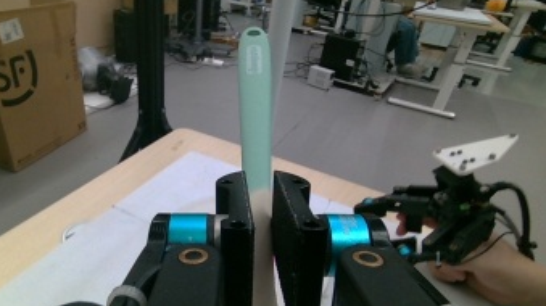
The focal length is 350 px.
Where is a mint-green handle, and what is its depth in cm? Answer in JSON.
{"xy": [255, 49], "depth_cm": 12.9}
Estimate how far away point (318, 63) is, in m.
3.33
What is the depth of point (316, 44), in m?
4.14
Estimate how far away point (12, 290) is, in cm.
35.4
